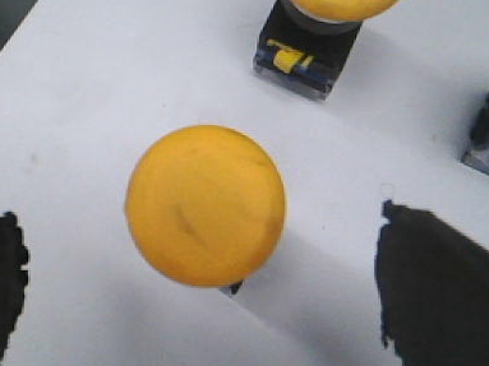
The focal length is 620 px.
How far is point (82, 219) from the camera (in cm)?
22.2
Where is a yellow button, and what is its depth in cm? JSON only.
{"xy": [204, 208], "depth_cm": 14.7}
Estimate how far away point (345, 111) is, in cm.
23.1
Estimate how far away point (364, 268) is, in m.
0.215
